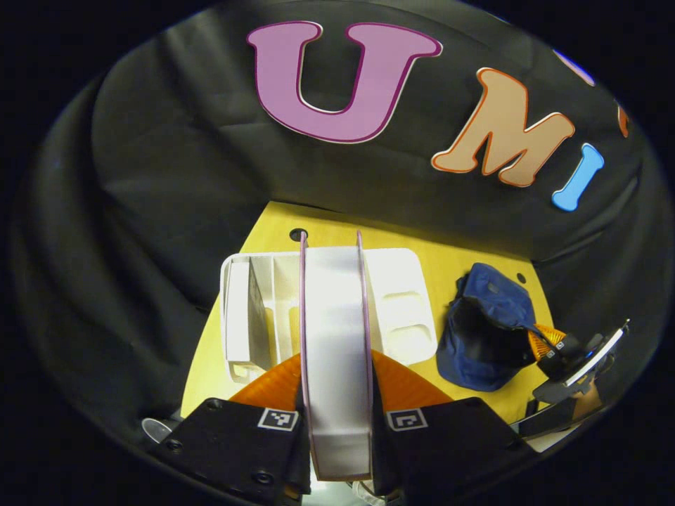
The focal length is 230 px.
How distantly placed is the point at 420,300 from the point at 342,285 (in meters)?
0.308

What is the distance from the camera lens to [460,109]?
26.9 cm

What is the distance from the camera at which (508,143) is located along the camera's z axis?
310 millimetres

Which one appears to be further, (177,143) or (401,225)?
(401,225)

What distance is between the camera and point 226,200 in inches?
23.03

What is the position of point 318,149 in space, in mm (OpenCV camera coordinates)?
(-43, -258, 445)

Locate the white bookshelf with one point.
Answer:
(257, 310)

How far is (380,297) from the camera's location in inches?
14.53

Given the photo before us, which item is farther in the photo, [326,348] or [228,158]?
[228,158]

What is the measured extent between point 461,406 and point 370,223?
2.262 feet

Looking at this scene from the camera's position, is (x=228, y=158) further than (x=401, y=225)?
No

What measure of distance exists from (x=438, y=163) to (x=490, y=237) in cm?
41.6

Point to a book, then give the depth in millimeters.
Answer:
[337,351], 111 millimeters

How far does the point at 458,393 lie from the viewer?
40.2cm

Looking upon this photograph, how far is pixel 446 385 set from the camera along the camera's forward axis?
416mm

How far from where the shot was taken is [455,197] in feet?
1.653

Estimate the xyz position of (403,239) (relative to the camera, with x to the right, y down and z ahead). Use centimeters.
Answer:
(22.2, -5.0, 73.4)

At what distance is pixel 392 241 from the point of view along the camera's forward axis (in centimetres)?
72.3

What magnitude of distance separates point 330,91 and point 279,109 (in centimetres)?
11.4
